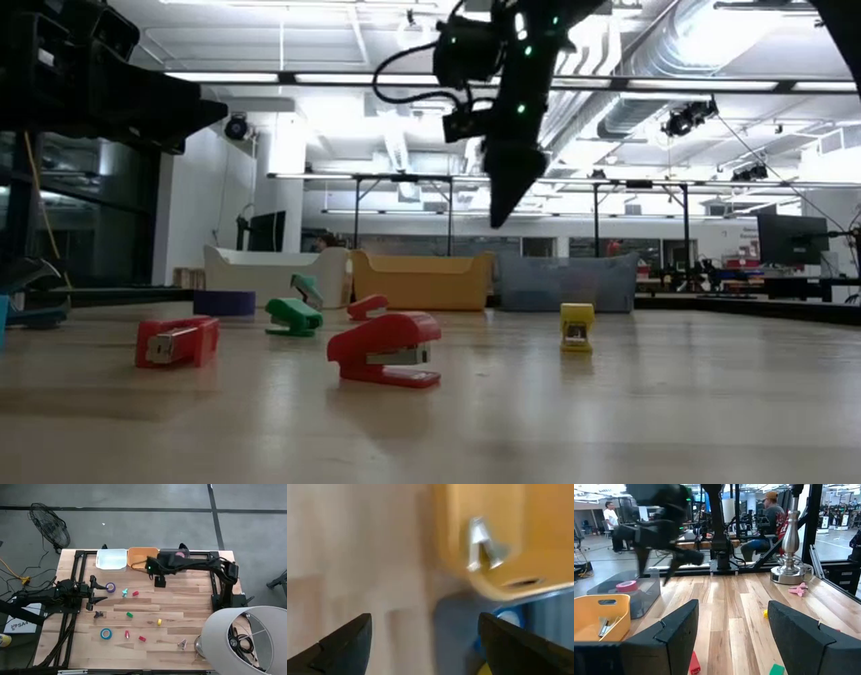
Looking at this frame, should the TCP go left to align with the small metal staple remover @ (478, 534)?
No.
you need to point at the small metal staple remover @ (478, 534) - up or down in your camera picture? Use a full sentence.
Judging by the wrist camera, the tool tip reaches alignment with the small metal staple remover @ (478, 534) by moving up.
How far forward of the tool tip is the small metal staple remover @ (478, 534), along the tool axis? Use a full sentence.
Ignoring sideways offset, the small metal staple remover @ (478, 534) is ahead of the fingertips along the tool axis by 5.4 in.
